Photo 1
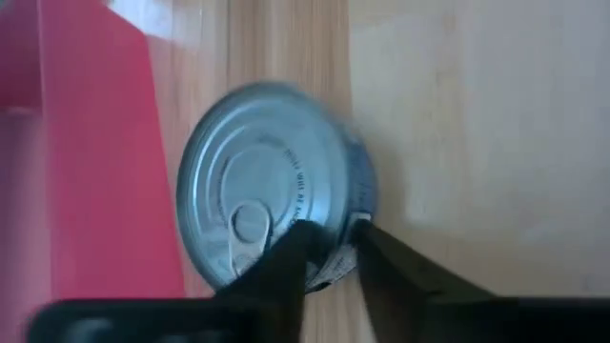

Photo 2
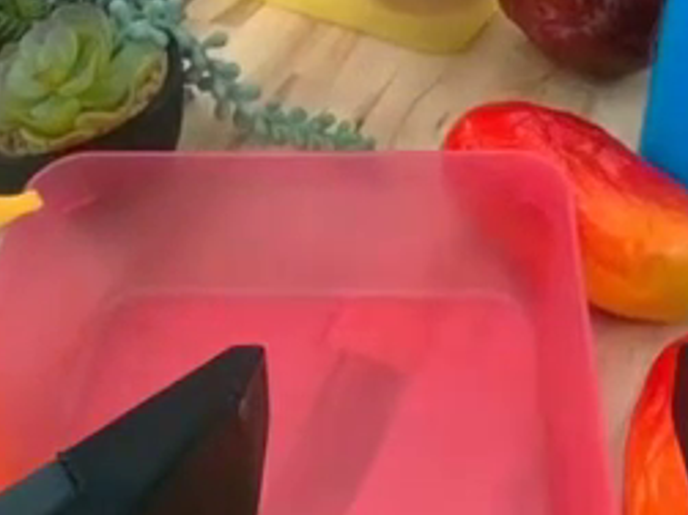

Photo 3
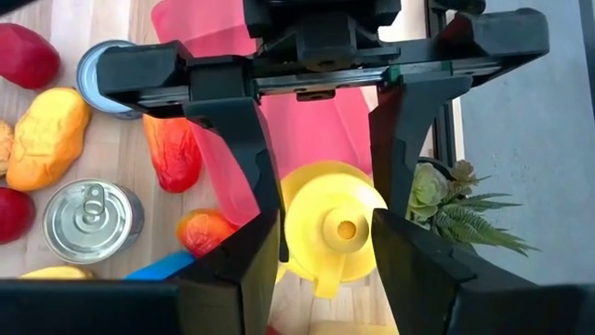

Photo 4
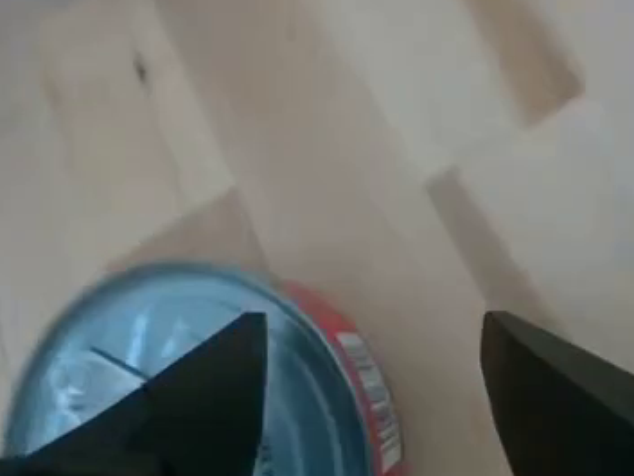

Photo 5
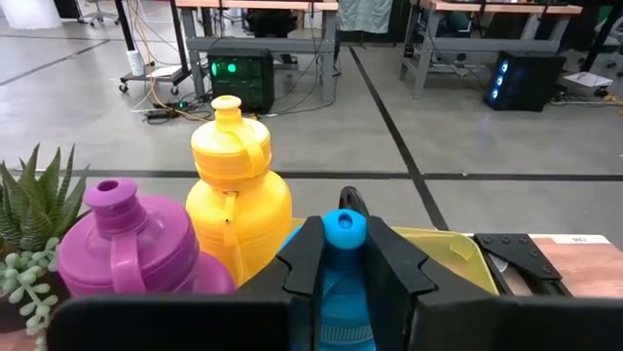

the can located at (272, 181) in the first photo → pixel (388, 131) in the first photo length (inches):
2.0
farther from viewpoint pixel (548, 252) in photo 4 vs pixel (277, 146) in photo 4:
pixel (277, 146) in photo 4
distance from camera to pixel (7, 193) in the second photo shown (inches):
14.0
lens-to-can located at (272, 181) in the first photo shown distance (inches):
4.2
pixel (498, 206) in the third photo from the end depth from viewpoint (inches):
12.6
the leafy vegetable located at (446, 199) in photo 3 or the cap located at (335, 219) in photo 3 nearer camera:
cap
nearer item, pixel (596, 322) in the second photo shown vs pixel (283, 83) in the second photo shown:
pixel (596, 322) in the second photo shown
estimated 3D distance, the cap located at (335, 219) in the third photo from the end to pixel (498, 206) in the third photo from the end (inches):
11.2
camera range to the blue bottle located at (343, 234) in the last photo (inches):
3.9
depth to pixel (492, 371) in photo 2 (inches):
12.7
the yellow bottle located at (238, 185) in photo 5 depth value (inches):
7.5
